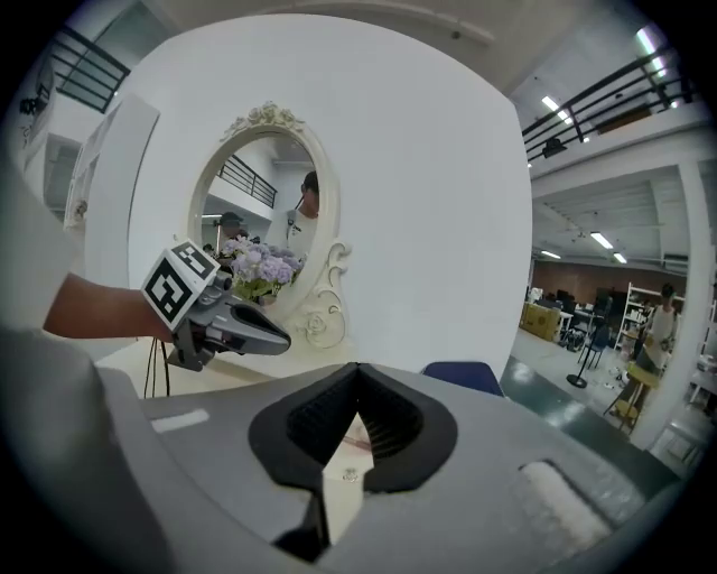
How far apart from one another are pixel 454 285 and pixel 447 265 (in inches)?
2.77

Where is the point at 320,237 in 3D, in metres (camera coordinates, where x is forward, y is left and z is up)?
(0.418, 0.098, 0.117)

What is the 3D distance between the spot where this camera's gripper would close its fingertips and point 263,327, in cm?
18.0

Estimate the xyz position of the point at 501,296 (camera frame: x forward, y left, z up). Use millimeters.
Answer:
(513, -521, -50)

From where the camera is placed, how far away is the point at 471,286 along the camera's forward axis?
1.640 feet

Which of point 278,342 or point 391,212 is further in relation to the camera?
point 391,212

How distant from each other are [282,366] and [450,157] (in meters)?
0.784

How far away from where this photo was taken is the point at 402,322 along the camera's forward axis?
0.508 m

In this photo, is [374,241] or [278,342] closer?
[278,342]

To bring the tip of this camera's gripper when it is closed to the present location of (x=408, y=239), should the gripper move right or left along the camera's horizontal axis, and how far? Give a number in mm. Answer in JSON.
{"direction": "right", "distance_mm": 148}

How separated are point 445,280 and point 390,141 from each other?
1.478 ft

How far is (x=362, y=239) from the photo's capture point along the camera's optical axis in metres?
0.459

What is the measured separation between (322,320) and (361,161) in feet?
1.483

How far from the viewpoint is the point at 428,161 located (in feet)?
1.389

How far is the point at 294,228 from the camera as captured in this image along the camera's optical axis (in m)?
0.433

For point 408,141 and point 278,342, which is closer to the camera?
point 278,342

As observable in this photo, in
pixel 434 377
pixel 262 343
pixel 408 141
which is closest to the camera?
pixel 262 343

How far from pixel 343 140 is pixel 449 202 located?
0.362 metres

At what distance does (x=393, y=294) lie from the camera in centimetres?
49.2

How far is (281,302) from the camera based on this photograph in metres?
0.438

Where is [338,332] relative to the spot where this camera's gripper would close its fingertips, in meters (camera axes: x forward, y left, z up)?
(0.353, 0.050, -0.085)

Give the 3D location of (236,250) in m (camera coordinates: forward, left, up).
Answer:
(0.319, 0.266, 0.071)

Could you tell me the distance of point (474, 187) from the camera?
446 mm

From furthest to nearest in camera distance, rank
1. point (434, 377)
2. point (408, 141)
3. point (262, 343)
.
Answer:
point (434, 377) > point (408, 141) > point (262, 343)

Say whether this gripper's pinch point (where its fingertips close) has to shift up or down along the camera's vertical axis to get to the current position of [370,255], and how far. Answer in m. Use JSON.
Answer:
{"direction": "up", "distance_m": 0.131}

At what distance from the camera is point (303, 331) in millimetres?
458

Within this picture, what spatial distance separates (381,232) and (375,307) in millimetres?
218
